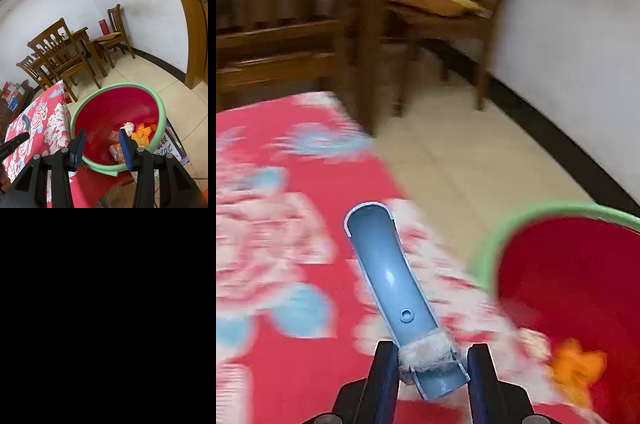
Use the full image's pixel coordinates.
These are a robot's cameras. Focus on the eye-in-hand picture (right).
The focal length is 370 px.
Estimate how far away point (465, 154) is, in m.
1.324
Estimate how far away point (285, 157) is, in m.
0.285
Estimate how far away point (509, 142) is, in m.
1.432
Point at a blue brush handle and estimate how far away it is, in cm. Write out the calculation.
Position in the image: (387, 277)
Opposite edges: (351, 210), (446, 395)
Apparent size = sqrt((446 - 351)^2 + (395 - 210)^2) = 208 px
Actual size ≈ 7.5 cm
Distance from the camera = focal length * actual size / apparent size = 370 * 7.5 / 208 = 13.3 cm
